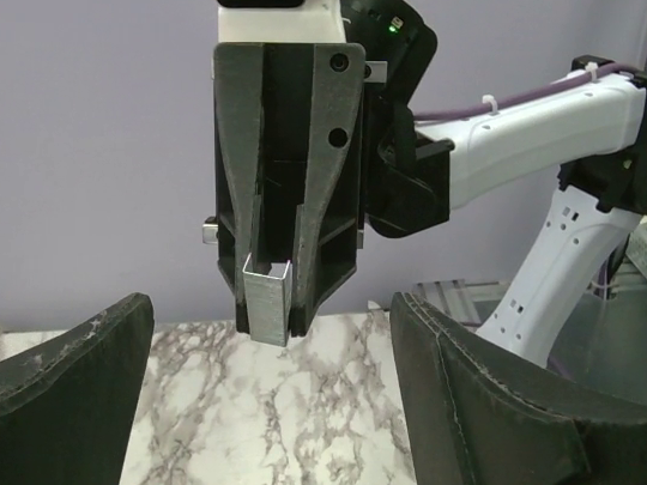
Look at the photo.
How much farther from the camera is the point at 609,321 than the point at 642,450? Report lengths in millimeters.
747 millimeters.
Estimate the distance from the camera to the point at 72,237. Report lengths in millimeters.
816 millimeters.
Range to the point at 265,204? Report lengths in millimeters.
240 millimeters.
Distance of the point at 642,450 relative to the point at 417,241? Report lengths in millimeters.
803 millimeters.
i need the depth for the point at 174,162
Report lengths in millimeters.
751 millimeters.
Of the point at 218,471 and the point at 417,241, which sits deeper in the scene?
The point at 417,241.
